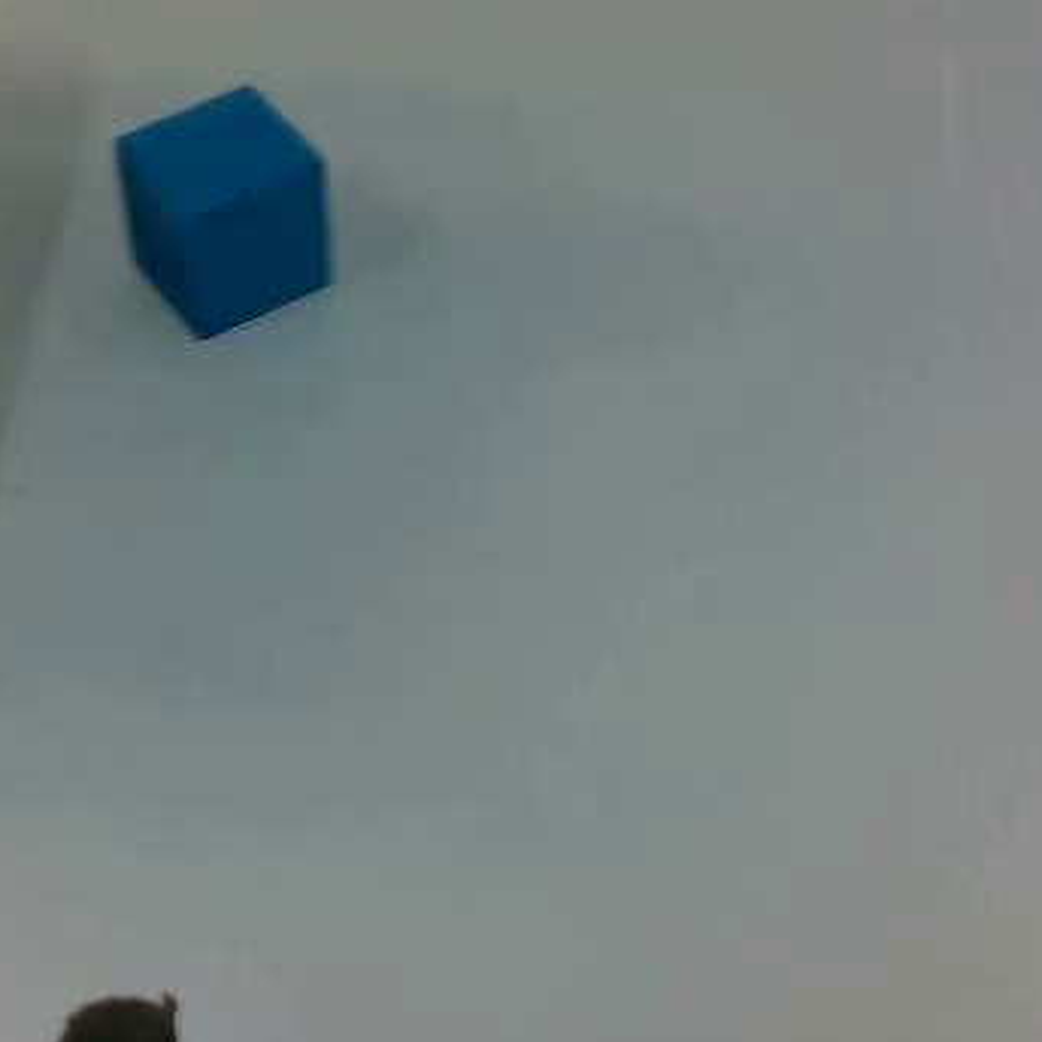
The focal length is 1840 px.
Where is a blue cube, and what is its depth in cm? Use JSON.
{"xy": [219, 180], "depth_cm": 55.4}
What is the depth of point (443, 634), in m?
0.497
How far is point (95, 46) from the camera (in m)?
0.690
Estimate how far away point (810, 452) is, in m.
0.527
